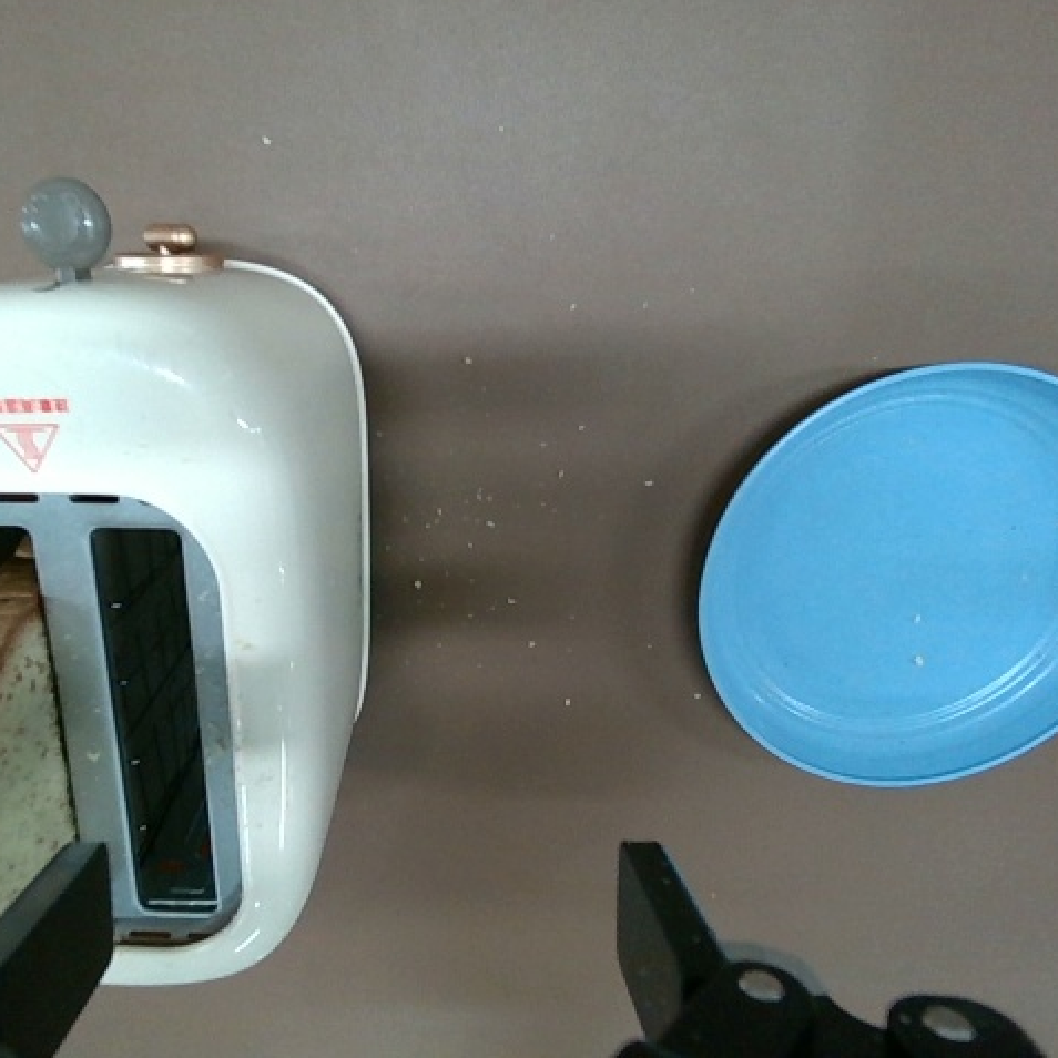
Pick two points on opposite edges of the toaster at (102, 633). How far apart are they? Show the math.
Actual size ≈ 24.3 cm
Opposite edges: (92, 190), (111, 982)
Size in the image = √((111 − 92)² + (982 − 190)²) = 792 px
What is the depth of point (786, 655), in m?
0.40
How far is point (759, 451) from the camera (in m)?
0.38
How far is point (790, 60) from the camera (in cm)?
32.8
